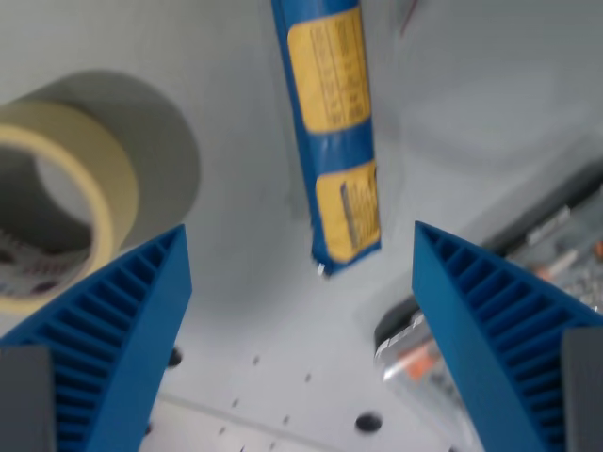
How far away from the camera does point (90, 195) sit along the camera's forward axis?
261 mm

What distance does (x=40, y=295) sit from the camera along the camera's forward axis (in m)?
0.286

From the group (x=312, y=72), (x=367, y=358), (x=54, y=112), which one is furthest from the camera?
(x=367, y=358)

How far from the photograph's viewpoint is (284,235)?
1.069ft

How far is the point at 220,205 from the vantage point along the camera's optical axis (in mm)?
318

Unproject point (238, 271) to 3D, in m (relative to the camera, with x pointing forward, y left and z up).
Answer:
(0.335, 0.039, -0.023)

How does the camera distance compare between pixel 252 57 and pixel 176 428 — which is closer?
pixel 252 57

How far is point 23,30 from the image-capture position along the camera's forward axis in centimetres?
28.0

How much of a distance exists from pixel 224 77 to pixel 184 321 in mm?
149

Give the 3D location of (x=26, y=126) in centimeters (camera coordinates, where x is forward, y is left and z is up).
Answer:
(25.5, 12.3, 4.7)

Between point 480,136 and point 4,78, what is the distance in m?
0.246

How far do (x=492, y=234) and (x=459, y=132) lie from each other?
65mm

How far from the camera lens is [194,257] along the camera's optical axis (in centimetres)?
33.1

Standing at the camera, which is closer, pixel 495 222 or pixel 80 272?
pixel 80 272

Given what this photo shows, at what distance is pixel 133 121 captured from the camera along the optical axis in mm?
299

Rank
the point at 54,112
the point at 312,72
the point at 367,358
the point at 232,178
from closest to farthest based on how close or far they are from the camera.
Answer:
the point at 312,72 < the point at 54,112 < the point at 232,178 < the point at 367,358

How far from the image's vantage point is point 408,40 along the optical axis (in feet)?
0.930

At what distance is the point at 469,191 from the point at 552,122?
5.4 cm

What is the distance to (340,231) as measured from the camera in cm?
29.4

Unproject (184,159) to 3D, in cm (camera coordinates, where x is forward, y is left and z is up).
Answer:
(30.7, 6.5, 3.9)

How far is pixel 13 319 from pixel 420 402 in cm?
25.4

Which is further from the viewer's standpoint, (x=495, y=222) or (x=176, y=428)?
(x=176, y=428)

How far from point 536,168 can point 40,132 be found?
0.250m
